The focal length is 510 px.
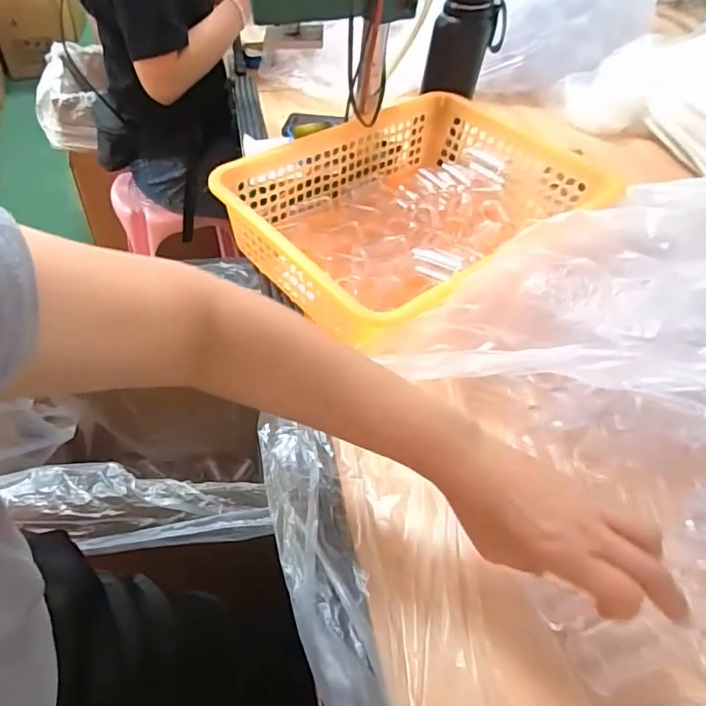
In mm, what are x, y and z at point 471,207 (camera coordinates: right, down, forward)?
(150, -196, 754)

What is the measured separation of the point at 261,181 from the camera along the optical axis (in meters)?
0.639

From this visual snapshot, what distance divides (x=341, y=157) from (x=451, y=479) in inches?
19.94

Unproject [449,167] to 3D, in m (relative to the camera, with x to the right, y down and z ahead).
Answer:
(0.127, -0.266, 0.795)

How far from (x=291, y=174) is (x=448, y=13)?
0.319 meters

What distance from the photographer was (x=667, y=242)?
491 mm

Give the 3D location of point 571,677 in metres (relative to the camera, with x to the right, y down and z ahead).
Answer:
(0.143, 0.224, 0.377)

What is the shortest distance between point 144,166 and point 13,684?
1.101 meters

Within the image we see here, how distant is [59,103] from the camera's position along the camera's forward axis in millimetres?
1338

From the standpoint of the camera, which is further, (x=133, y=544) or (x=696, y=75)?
(x=696, y=75)

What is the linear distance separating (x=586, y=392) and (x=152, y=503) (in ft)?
1.467

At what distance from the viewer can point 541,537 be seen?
1.081ft

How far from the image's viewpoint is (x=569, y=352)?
1.366 ft

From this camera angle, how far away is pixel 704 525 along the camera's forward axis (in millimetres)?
427

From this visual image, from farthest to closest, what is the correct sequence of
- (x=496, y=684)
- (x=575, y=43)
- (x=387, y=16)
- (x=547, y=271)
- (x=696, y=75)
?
(x=575, y=43)
(x=696, y=75)
(x=387, y=16)
(x=547, y=271)
(x=496, y=684)

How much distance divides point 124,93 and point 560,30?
91.3cm

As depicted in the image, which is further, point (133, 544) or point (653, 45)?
point (653, 45)

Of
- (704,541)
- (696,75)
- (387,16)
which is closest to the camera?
(704,541)

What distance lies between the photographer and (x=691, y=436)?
461 mm

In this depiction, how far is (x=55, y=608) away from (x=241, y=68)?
1.129m

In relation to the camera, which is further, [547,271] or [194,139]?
[194,139]

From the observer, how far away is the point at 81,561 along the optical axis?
1.361 feet

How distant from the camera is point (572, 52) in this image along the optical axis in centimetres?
117.2
